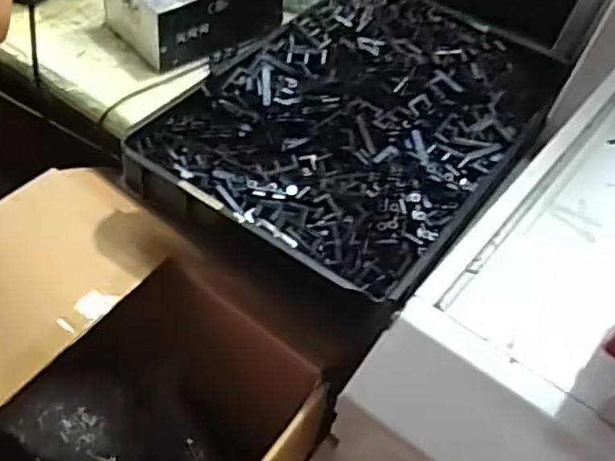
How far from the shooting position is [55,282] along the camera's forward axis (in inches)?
22.33

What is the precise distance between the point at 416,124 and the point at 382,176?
75 mm

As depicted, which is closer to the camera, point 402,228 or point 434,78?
point 402,228

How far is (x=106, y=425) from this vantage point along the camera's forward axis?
76.3cm

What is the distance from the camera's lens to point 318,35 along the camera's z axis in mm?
702

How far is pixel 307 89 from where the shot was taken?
0.67 meters

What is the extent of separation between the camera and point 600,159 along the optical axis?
50.6 centimetres

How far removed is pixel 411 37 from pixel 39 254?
45.4 cm

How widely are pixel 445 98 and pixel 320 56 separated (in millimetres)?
134

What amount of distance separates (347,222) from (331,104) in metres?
0.14

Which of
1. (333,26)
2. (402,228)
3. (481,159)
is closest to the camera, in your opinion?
(402,228)

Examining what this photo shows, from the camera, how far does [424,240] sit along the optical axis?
0.57m

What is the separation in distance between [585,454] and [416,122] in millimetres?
389

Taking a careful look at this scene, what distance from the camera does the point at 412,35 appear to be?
73.1 cm

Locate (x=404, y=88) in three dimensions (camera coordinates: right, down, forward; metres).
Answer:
(0.095, -0.141, 0.677)

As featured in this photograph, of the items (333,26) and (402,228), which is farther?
(333,26)

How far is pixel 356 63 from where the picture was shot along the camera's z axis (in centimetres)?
68.3

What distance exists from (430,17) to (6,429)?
696 mm

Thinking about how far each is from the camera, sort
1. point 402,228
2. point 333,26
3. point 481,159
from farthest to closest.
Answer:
point 333,26
point 481,159
point 402,228

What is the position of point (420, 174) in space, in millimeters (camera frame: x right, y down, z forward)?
(107, -52, 639)

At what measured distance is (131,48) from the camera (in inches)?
30.26

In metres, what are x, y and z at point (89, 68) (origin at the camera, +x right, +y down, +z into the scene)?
(-0.254, -0.186, 0.737)

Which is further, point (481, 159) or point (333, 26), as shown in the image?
point (333, 26)
